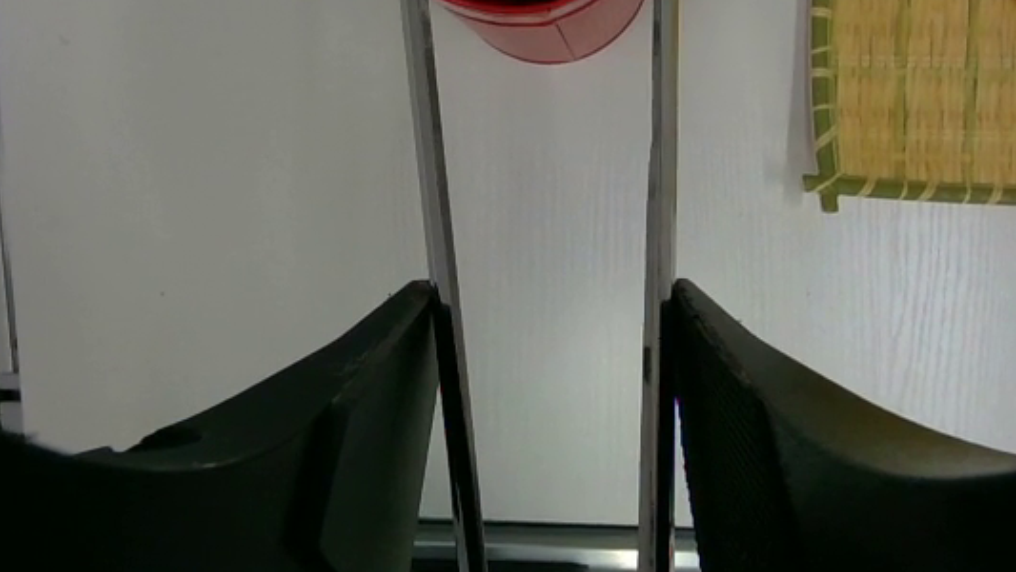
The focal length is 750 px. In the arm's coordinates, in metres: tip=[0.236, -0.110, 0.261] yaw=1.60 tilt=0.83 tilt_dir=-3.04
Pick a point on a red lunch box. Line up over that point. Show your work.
Red lunch box: pixel (536, 29)
Where the gripper would land: (593, 216)
Gap right in the image ≈ -0.017 m
Gap up in the image ≈ 0.077 m
Image right, in the arm's axes = (cos(yaw), sin(yaw)) = (cos(1.60), sin(1.60)) = (-0.029, 1.000)
Image up, in the arm's axes = (-sin(yaw), cos(yaw)) = (-1.000, -0.029)
Move = gap right × image right + gap up × image up = -0.017 × (-0.029, 1.000) + 0.077 × (-1.000, -0.029) = (-0.077, -0.019) m
Goal = tip + move = (0.236, -0.110) + (-0.077, -0.019) = (0.159, -0.129) m
Distance to move = √((-0.077)² + (-0.019)²) = 0.079 m
Lined up before moving (within 0.02 m)? 0.079 ≥ 0.02, so no
